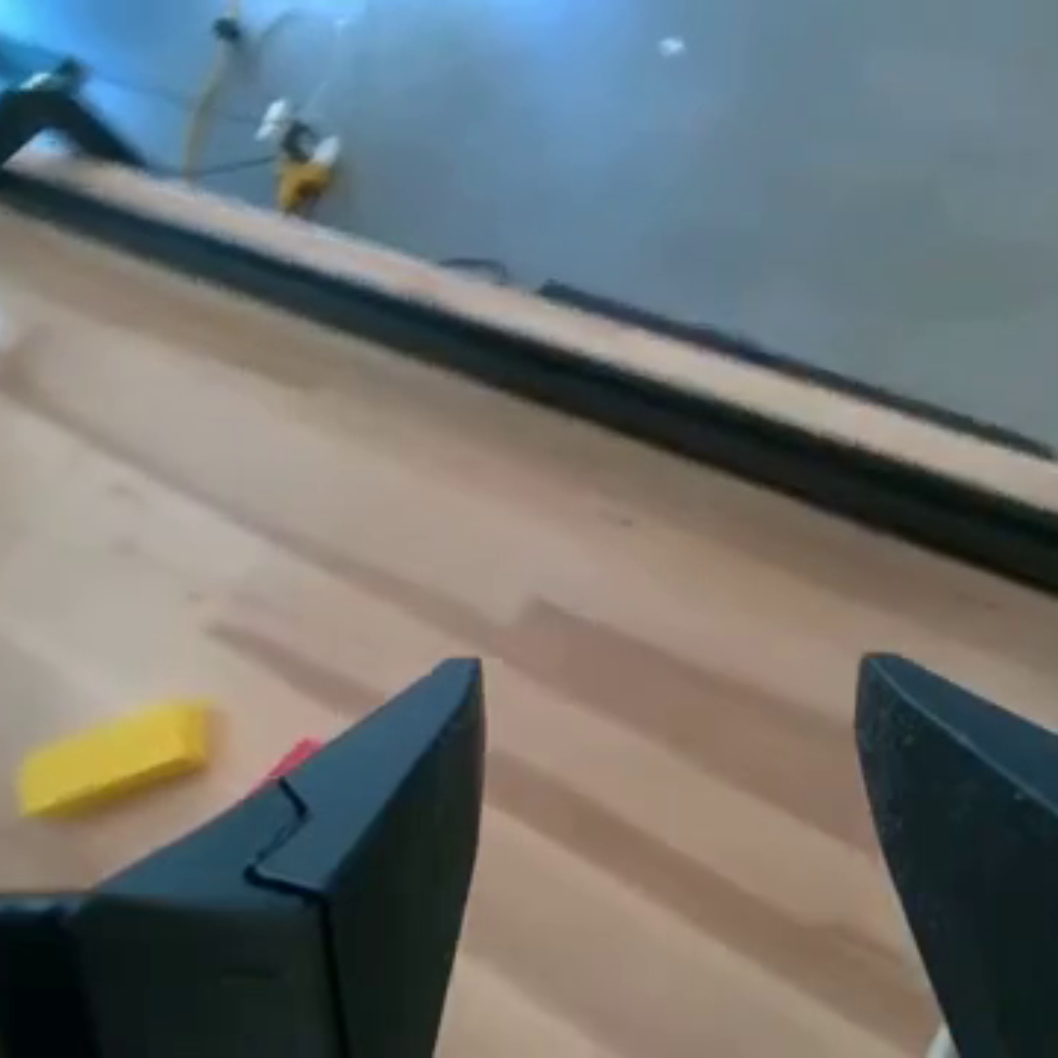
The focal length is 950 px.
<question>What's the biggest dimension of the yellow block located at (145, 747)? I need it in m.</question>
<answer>0.077 m or so.</answer>
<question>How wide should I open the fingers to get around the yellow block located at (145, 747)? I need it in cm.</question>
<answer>The yellow block located at (145, 747): about 2.8 cm.</answer>
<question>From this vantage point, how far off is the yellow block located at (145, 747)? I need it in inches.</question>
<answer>Around 14.0 in.</answer>
